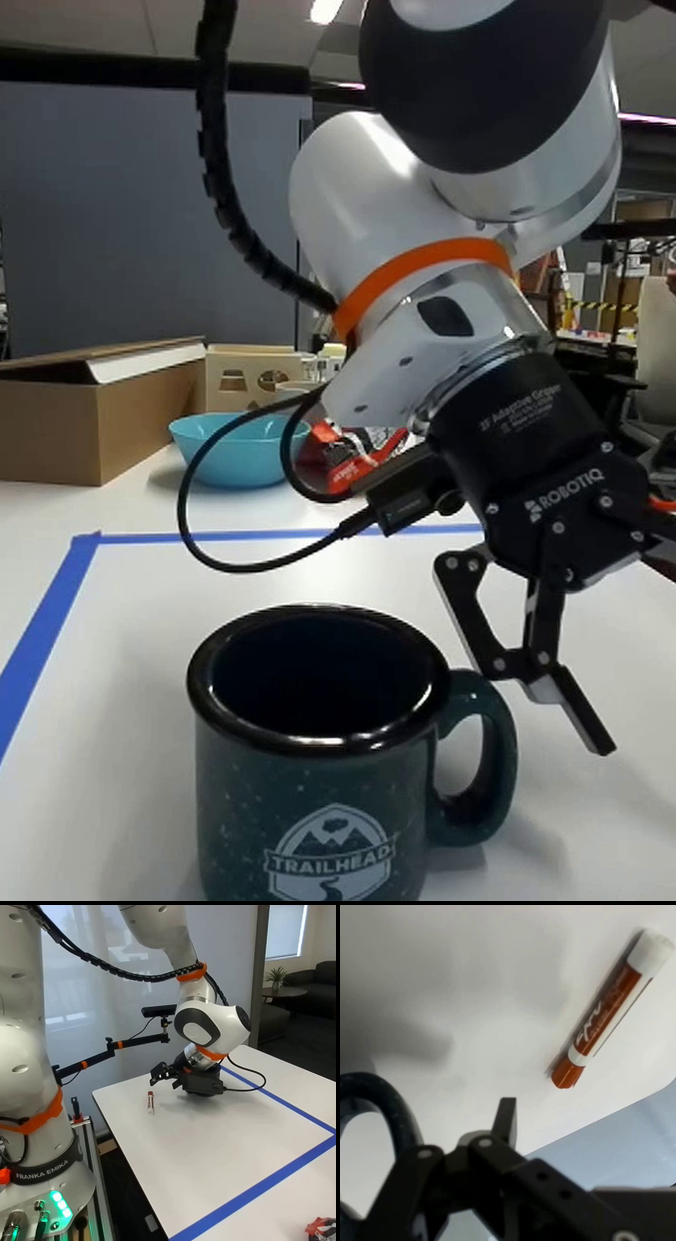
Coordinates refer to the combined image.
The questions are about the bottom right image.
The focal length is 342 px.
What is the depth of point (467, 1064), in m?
0.193
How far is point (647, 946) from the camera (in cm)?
17.4
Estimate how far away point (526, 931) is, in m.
0.141
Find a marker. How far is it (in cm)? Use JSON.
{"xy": [606, 1017], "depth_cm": 20.3}
